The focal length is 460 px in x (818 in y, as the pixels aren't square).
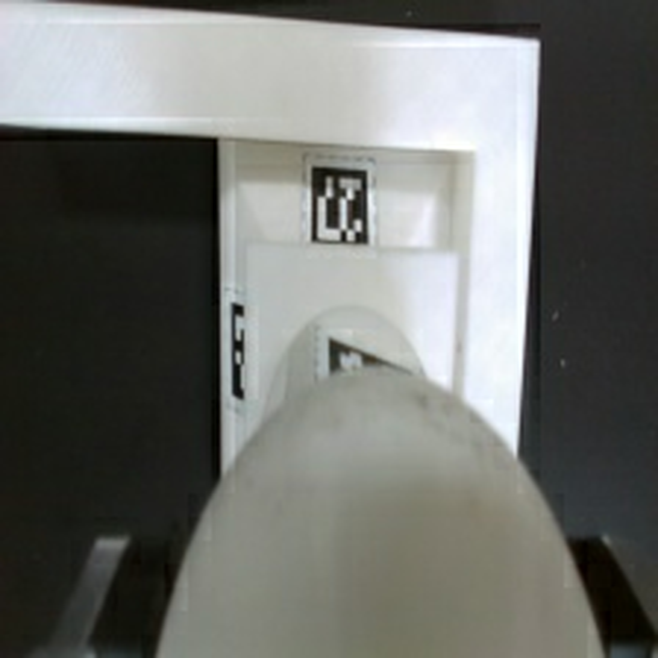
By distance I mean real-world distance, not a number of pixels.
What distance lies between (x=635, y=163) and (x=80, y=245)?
0.22m

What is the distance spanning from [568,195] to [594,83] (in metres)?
0.03

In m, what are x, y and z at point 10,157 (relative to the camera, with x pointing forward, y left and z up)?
(0.173, 0.121, 0.035)

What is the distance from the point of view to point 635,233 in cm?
19.3

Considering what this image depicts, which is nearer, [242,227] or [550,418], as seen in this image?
[242,227]

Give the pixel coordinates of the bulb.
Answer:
(368,500)

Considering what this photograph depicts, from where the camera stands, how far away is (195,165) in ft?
0.59

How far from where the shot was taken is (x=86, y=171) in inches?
6.95

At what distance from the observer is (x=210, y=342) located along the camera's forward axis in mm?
187

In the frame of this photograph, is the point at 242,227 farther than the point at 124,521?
No

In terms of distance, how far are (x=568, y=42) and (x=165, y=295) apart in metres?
0.17

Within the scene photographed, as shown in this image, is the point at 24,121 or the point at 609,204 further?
the point at 609,204

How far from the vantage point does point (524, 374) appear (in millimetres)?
198

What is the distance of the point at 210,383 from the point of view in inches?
7.44

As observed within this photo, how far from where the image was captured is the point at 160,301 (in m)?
0.18

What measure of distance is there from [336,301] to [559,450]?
0.13 metres

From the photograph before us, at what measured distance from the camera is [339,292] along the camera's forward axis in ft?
0.40

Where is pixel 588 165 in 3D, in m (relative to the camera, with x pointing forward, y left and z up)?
(0.189, -0.103, 0.036)
